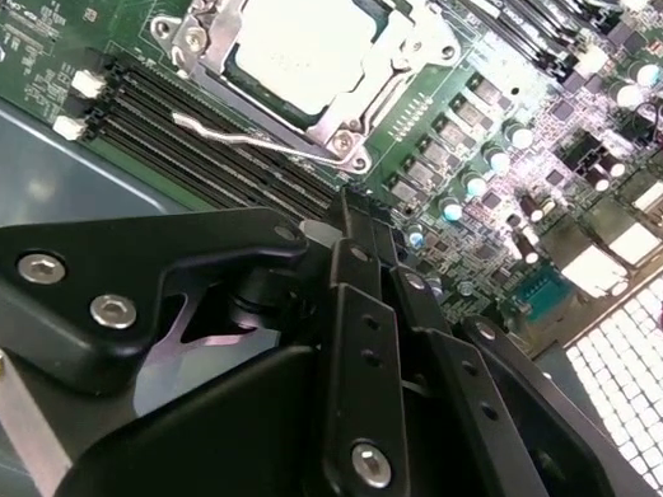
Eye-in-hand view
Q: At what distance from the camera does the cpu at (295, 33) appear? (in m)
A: about 0.184 m
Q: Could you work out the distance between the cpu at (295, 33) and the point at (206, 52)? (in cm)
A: about 3.5 cm
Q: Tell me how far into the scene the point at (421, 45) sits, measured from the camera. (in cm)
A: about 18.9 cm
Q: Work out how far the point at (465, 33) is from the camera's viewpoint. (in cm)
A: about 19.1 cm
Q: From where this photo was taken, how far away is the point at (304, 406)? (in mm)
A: about 76 mm
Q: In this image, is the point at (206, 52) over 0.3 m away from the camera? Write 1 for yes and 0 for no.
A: 0
